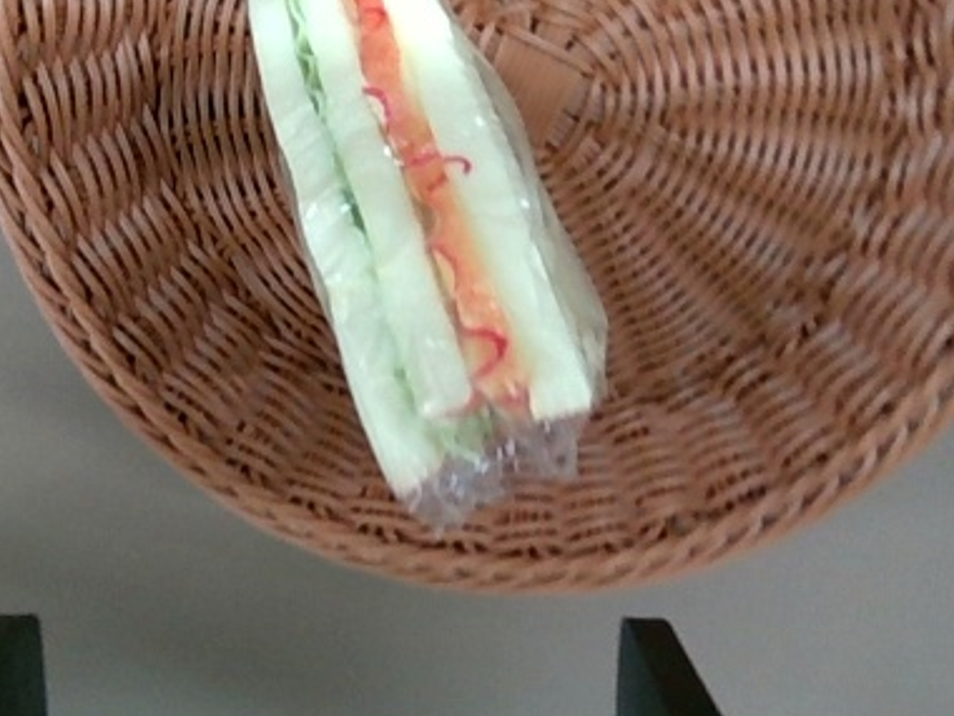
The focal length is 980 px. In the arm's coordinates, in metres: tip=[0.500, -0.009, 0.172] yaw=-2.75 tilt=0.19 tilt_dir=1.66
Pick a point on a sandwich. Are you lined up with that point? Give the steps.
Sandwich: pixel (418, 232)
Going straight down, the gripper lands at: (400, 299)
Offset right in the picture ≈ 0.010 m
Offset up in the picture ≈ 0.050 m
Picture right, in the arm's axes = (cos(yaw), sin(yaw)) = (cos(-2.75), sin(-2.75)) = (-0.924, -0.382)
Picture up, in the arm's axes = (-sin(yaw), cos(yaw)) = (0.382, -0.924)
Move = offset right × picture right + offset up × picture up = 0.010 × (-0.924, -0.382) + 0.050 × (0.382, -0.924) = (0.010, -0.050) m
Target = tip + move = (0.500, -0.009) + (0.010, -0.050) = (0.510, -0.059) m
Length of the move = √(0.010² + (-0.050)²) = 0.051 m
Lined up (within 0.02 m)? 0.051 ≥ 0.02, so no
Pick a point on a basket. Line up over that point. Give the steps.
Basket: pixel (807, 81)
Going straight down, the gripper lands at: (400, 299)
Offset right in the picture ≈ 0.118 m
Offset up in the picture ≈ 0.074 m
Picture right, in the arm's axes = (cos(yaw), sin(yaw)) = (cos(-2.75), sin(-2.75)) = (-0.924, -0.382)
Picture up, in the arm's axes = (-sin(yaw), cos(yaw)) = (0.382, -0.924)
Move = offset right × picture right + offset up × picture up = 0.118 × (-0.924, -0.382) + 0.074 × (0.382, -0.924) = (-0.081, -0.113) m
Target = tip + move = (0.500, -0.009) + (-0.081, -0.113) = (0.419, -0.122) m
Length of the move = √((-0.081)² + (-0.113)²) = 0.139 m
Lined up before moving (within 0.02 m)? 0.139 ≥ 0.02, so no
